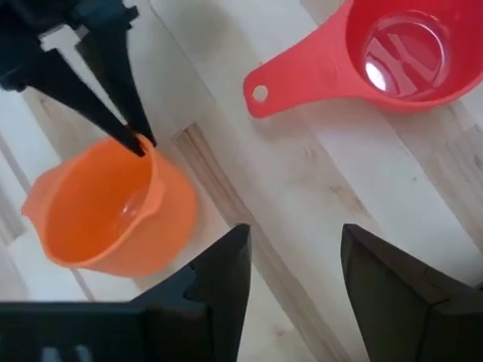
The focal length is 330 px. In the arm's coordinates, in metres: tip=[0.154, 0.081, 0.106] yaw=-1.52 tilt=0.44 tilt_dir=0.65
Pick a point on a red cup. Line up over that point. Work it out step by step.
Red cup: pixel (401, 53)
Where the gripper would land: (326, 210)
Offset right in the image ≈ 0.048 m
Offset up in the image ≈ 0.102 m
Image right, in the arm's axes = (cos(yaw), sin(yaw)) = (cos(-1.52), sin(-1.52)) = (0.051, -0.999)
Image up, in the arm's axes = (-sin(yaw), cos(yaw)) = (0.999, 0.051)
Move = offset right · image right + offset up · image up = 0.048 · (0.051, -0.999) + 0.102 · (0.999, 0.051) = (0.104, -0.043) m
Target = tip + move = (0.154, 0.081) + (0.104, -0.043) = (0.258, 0.038) m
Length of the move = √(0.104² + (-0.043)²) = 0.113 m
Lined up already (within 0.02 m)? 0.113 ≥ 0.02, so no
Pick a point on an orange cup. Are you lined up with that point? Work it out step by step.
Orange cup: pixel (109, 206)
Where the gripper would land: (326, 210)
Offset right in the image ≈ -0.152 m
Offset up in the image ≈ 0.002 m
Image right, in the arm's axes = (cos(yaw), sin(yaw)) = (cos(-1.52), sin(-1.52)) = (0.051, -0.999)
Image up, in the arm's axes = (-sin(yaw), cos(yaw)) = (0.999, 0.051)
Move = offset right · image right + offset up · image up = -0.152 · (0.051, -0.999) + 0.002 · (0.999, 0.051) = (-0.006, 0.152) m
Target = tip + move = (0.154, 0.081) + (-0.006, 0.152) = (0.148, 0.233) m
Length of the move = √((-0.006)² + 0.152²) = 0.152 m
Lined up (within 0.02 m)? 0.152 ≥ 0.02, so no
